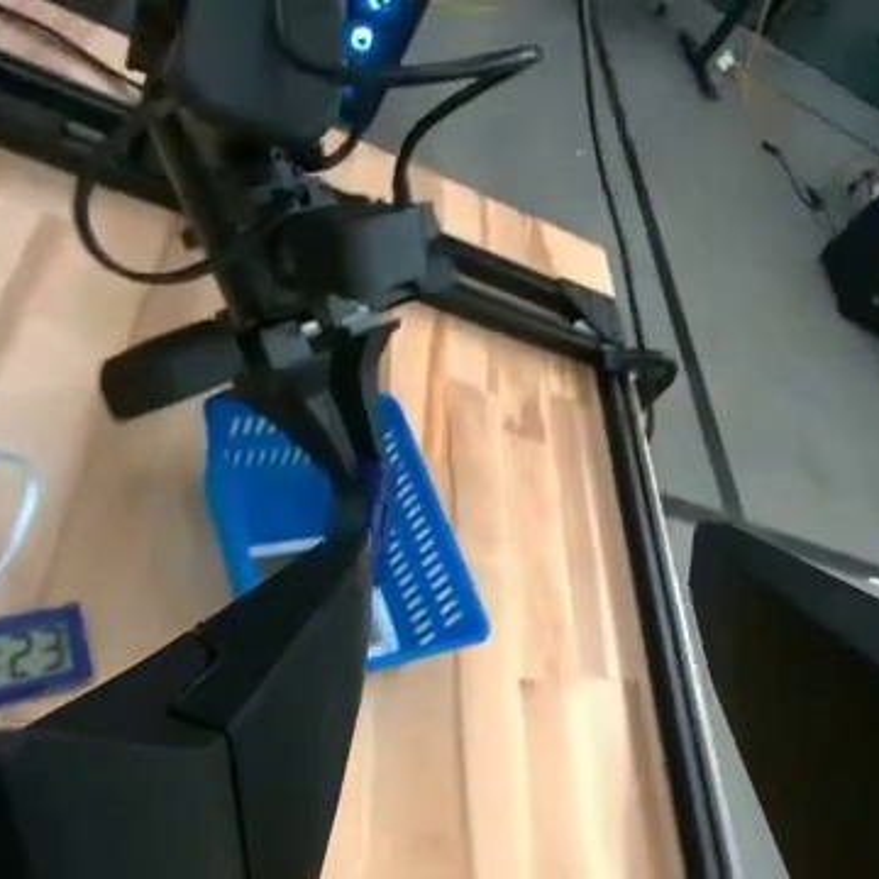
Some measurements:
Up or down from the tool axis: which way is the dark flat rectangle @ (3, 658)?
down
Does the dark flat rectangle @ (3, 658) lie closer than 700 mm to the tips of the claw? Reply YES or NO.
YES
